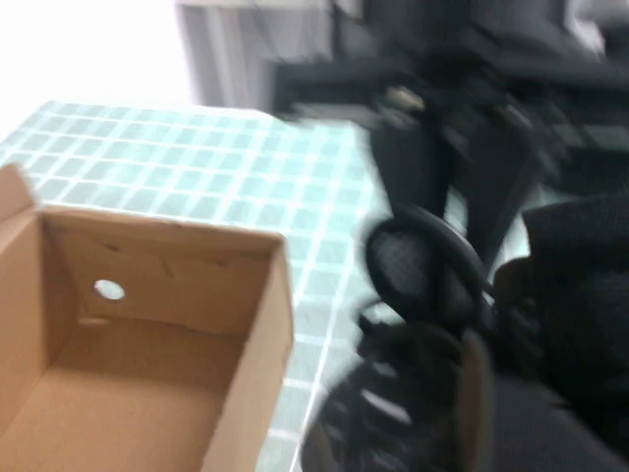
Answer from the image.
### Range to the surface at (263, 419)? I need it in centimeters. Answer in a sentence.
Along the camera's viewing axis, the surface at (263, 419) is 43.1cm out.

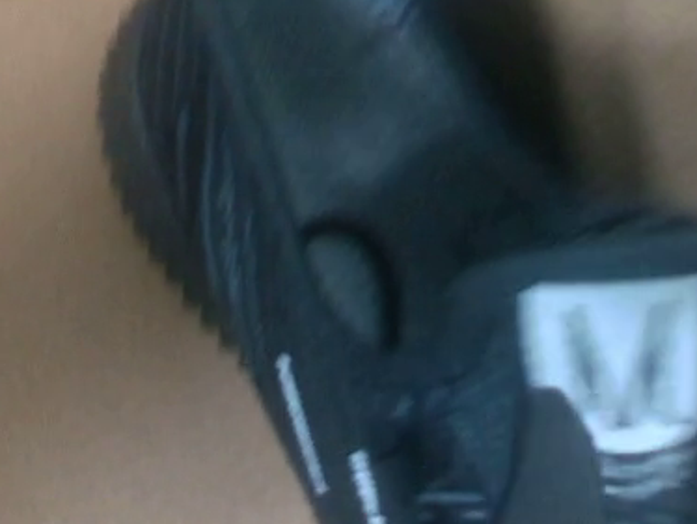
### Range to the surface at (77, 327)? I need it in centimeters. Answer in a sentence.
Along the camera's viewing axis, the surface at (77, 327) is 30.2cm out.

